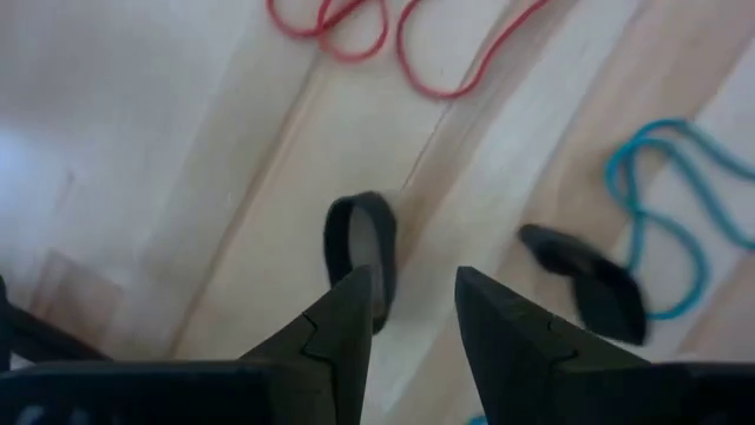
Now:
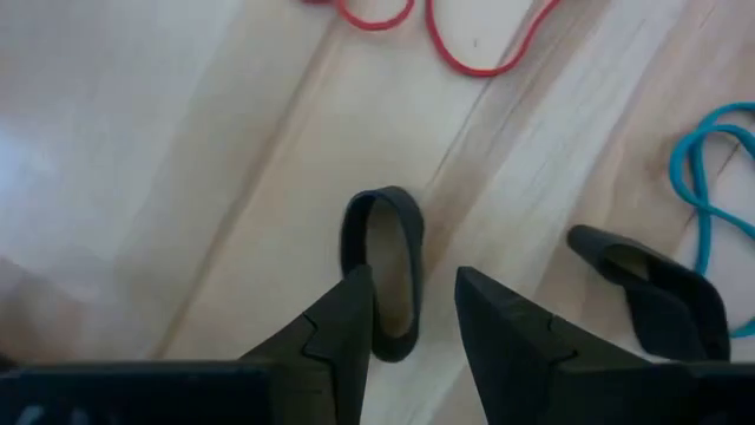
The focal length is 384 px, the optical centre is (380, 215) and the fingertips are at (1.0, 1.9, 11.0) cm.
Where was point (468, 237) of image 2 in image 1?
[437, 233]
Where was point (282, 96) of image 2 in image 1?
[277, 117]
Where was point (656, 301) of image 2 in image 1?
[594, 289]
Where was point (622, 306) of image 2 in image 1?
[568, 293]
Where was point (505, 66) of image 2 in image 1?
[464, 90]
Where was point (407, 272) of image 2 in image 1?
[380, 264]
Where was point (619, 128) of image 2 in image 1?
[564, 139]
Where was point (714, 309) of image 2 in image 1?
[637, 297]
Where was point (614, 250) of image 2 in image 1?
[560, 247]
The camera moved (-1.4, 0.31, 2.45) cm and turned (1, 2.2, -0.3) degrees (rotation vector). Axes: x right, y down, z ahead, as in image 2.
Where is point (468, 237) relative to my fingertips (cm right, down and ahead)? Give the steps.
Match in image 1: (437, 233)
Lens distortion: small
With the camera's turn undone = (437, 233) rotated by (-1, -2.2, 0.3) degrees = (422, 240)
Disparity in x = 422 - 468 = -46 px
Pixels from centre = 422 - 380 = 42 px
Depth = (focal length · move right - pixels from centre · move ahead) / disparity = (384 · (-1.4) - 42 · 2.45) / (-46) = (-537.6 - 102.9) / (-46) = -640.5 / (-46) = 13.9 cm
Right of the camera = (x - centre x) · depth / focal length = (468 - 380) · 13.9 / 384 = 3.2 cm
Down from the camera = (y - centre y) · depth / focal length = (237 - 215) · 13.9 / 384 = 0.8 cm
From the fingertips = (right, down, depth) - fingertips = (3.2, 0.8, 13.9) - (1.0, 1.9, 11.0) = (2.2, -1.1, 2.9) cm
Would closing now pinch that exact spot? no
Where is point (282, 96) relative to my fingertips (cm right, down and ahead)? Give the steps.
Match in image 1: (277, 117)
Lens distortion: small
With the camera's turn undone = (277, 117) rotated by (-1, -2.2, 0.3) degrees = (262, 122)
Disparity in y = 122 - 96 = 26 px
Pixels from centre = 122 - 215 = -93 px
Depth = (focal length · move down - pixels from centre · move ahead) / disparity = (384 · 0.31 - (-93) · 2.45) / 26 = (119.04 - (-227.85)) / 26 = 346.89 / 26 = 13.3 cm
Right of the camera = (x - centre x) · depth / focal length = (282 - 380) · 13.3 / 384 = -3.4 cm
Down from the camera = (y - centre y) · depth / focal length = (96 - 215) · 13.3 / 384 = -4.1 cm
From the fingertips = (right, down, depth) - fingertips = (-3.4, -4.1, 13.3) - (1.0, 1.9, 11.0) = (-4.4, -6.0, 2.3) cm
Would closing now pinch that exact spot? no
